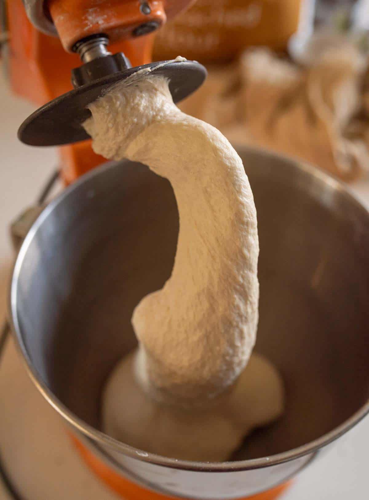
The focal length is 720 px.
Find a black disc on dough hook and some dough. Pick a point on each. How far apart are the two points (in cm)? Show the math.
Black disc on dough hook: pixel (76, 102), depth ≈ 35.7 cm
Dough: pixel (198, 290), depth ≈ 42.6 cm
Difference across the image ≈ 11.5 cm
Depth difference = 42.6 - 35.7 = 6.9 cm
Straight-line distance = sqrt(difference across the image^2 + depth difference^2) = sqrt(11.5^2 + 6.9^2) = 13.4 cm
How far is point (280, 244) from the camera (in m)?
0.576
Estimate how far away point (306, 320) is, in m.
0.558
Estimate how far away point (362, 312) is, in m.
0.492
